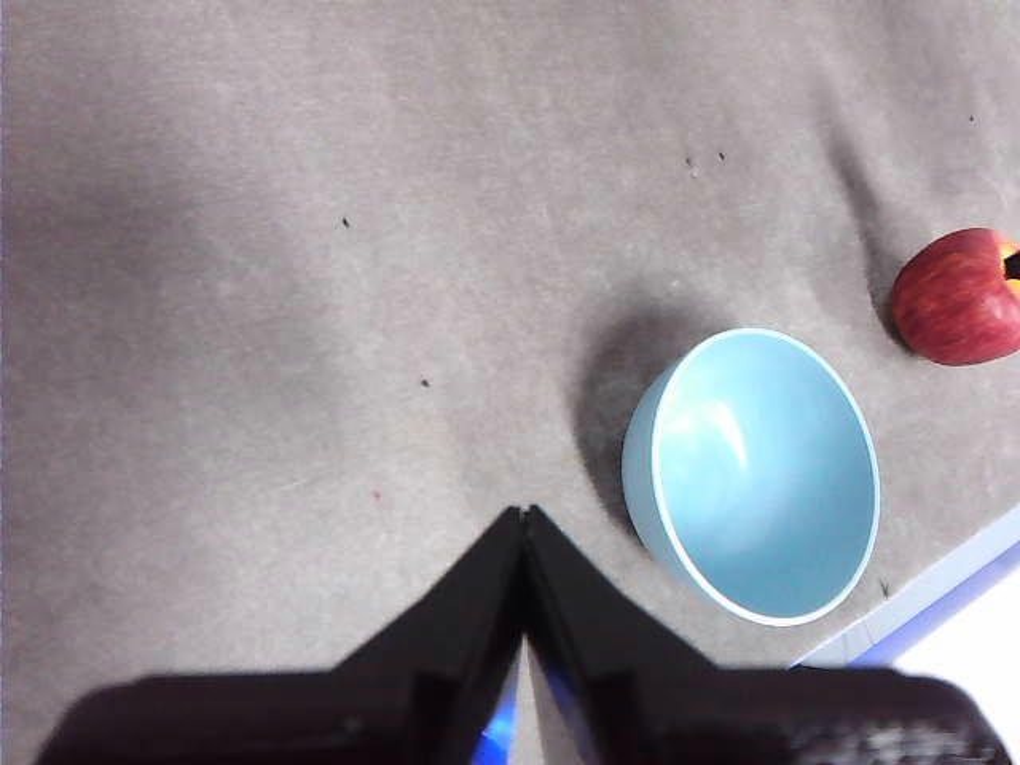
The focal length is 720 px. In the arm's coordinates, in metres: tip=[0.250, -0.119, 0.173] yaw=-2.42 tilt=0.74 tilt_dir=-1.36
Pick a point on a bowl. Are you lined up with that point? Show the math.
Bowl: at (749, 474)
Where the gripper would land if lowered straight down: (343, 573)
Gap right in the picture ≈ 0.192 m
Gap up in the picture ≈ 0.047 m
Picture right, in the arm's axes = (cos(yaw), sin(yaw)) = (cos(-2.42), sin(-2.42)) = (-0.751, -0.661)
Picture up, in the arm's axes = (-sin(yaw), cos(yaw)) = (0.661, -0.751)
Move = gap right * picture right + gap up * picture up = 0.192 * (-0.751, -0.661) + 0.047 * (0.661, -0.751) = (-0.113, -0.162) m
Goal = tip + move = (0.250, -0.119) + (-0.113, -0.162) = (0.137, -0.281) m
Distance to move = sqrt((-0.113)^2 + (-0.162)^2) = 0.198 m
Lined up (within 0.02 m)? 0.198 >= 0.02, so no
